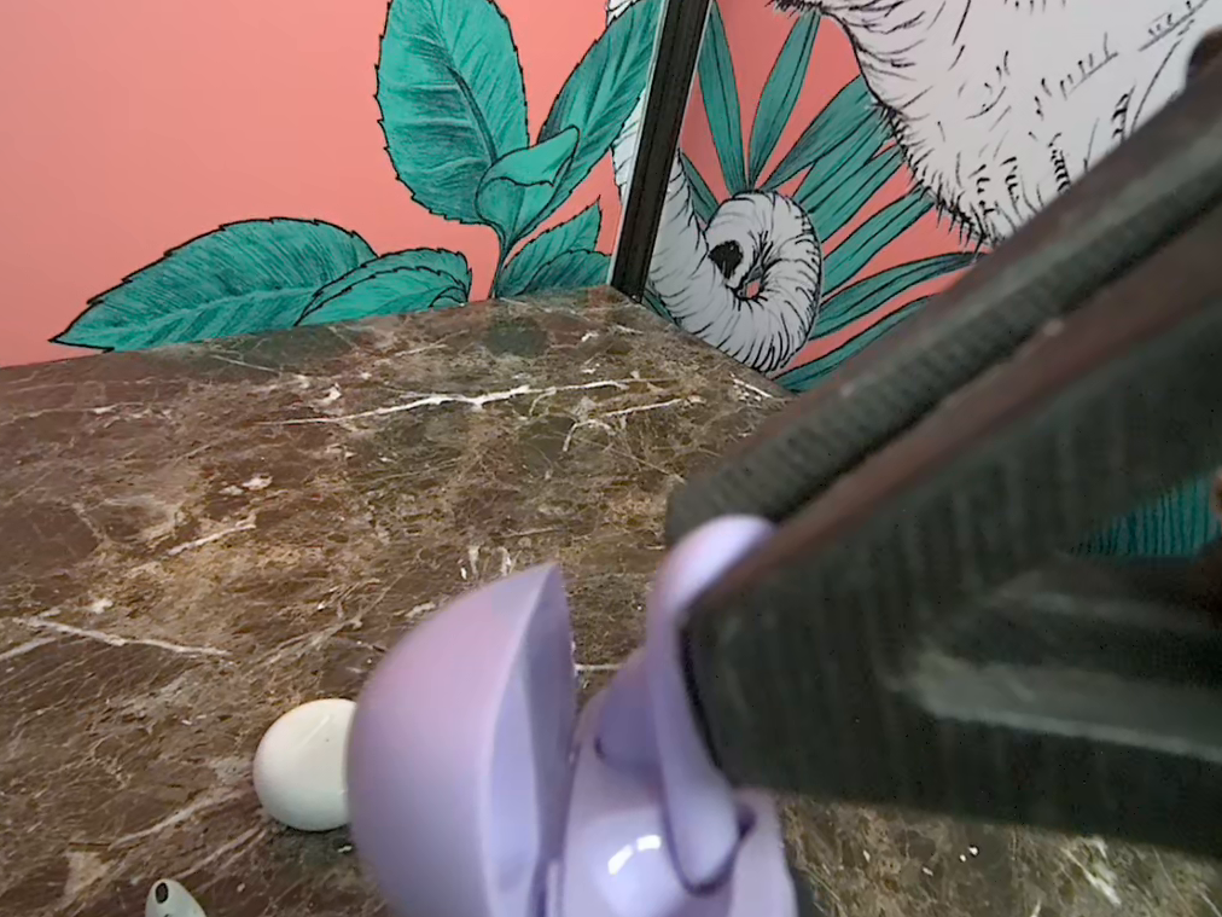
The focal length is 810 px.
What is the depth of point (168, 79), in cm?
53.5
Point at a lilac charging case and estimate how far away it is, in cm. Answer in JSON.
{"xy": [559, 841], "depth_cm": 7.2}
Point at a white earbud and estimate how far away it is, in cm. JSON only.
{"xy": [173, 911], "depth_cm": 25.9}
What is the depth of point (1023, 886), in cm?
35.5
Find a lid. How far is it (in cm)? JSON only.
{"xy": [471, 700], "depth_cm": 6.8}
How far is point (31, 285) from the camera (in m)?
0.524
